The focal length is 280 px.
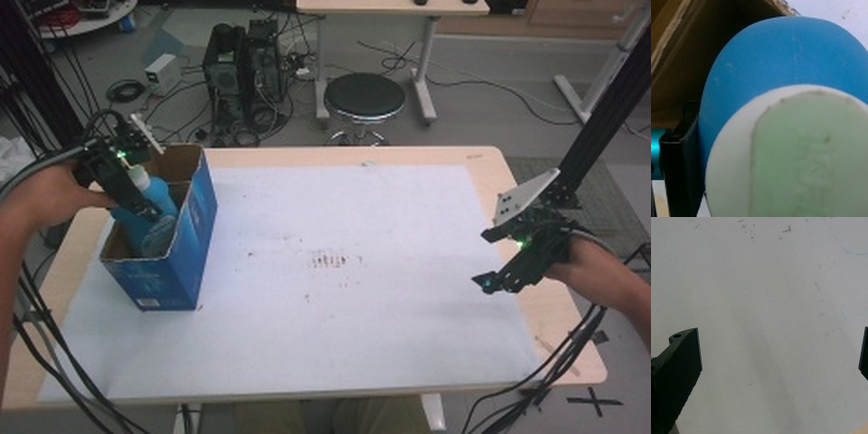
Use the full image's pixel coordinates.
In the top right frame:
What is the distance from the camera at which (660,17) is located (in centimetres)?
29.3

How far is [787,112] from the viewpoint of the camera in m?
0.063

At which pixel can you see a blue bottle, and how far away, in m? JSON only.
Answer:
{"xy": [792, 71], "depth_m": 0.077}

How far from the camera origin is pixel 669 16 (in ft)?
0.958

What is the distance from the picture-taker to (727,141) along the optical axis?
6.6 cm

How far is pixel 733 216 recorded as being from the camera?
6.5 centimetres

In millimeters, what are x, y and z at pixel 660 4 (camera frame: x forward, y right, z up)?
(286, -103, 108)

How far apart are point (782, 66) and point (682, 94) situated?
127mm

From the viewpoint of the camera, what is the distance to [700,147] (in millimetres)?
91

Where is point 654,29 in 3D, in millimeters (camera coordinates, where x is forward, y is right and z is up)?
(294, -112, 84)

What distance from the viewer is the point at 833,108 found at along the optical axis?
0.063m

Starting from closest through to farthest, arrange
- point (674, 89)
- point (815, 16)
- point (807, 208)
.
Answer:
point (807, 208), point (674, 89), point (815, 16)

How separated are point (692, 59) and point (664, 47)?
3.7cm

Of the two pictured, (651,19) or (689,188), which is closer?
(689,188)

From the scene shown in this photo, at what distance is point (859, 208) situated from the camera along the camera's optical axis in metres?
0.062

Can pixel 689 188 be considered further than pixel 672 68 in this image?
No

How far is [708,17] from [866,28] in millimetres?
183
